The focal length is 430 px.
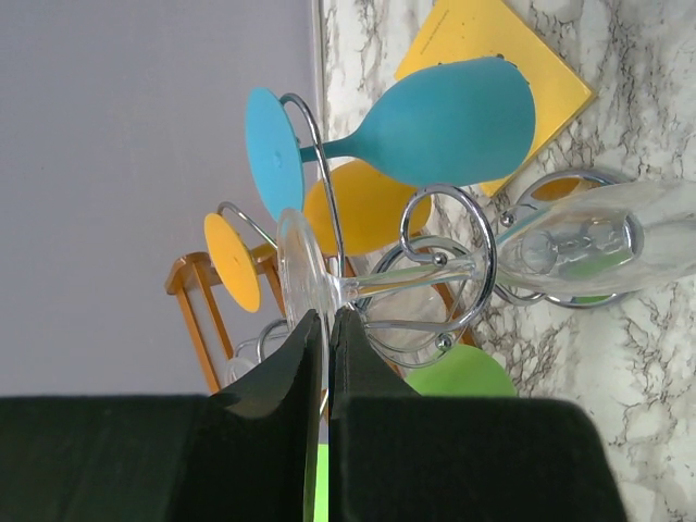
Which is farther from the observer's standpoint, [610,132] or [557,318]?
[557,318]

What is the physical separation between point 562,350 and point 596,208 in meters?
0.321

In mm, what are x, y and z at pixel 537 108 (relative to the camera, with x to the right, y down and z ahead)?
(190, -162, 433)

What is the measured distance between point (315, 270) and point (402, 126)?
0.416 feet

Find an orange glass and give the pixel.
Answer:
[364, 207]

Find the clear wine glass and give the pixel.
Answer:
(593, 241)

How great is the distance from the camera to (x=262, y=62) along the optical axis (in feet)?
2.182

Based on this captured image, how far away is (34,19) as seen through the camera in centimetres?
48.1

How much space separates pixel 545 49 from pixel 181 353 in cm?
63.8

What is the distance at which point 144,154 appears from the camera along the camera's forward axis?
0.585m

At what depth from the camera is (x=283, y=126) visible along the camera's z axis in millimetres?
209

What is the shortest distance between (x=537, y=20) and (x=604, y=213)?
321mm

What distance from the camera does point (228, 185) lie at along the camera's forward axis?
2.205 ft

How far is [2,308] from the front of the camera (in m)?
0.516

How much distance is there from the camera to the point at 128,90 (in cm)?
55.6

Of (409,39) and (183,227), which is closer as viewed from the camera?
(409,39)

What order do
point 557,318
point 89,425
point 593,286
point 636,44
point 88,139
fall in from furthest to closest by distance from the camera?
1. point 88,139
2. point 557,318
3. point 636,44
4. point 593,286
5. point 89,425

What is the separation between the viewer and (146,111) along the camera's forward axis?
0.575m

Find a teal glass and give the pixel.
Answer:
(446, 120)

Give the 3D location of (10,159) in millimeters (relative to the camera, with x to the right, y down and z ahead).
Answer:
(-400, -126, 494)
